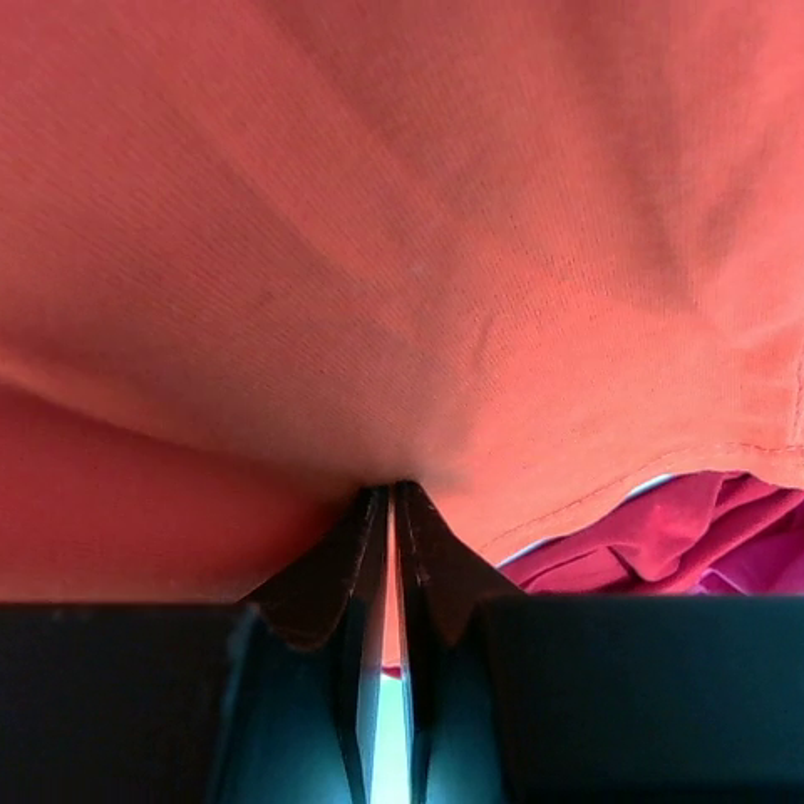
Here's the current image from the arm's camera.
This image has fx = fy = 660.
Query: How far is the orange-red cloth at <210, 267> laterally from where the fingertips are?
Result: Left by 2 centimetres
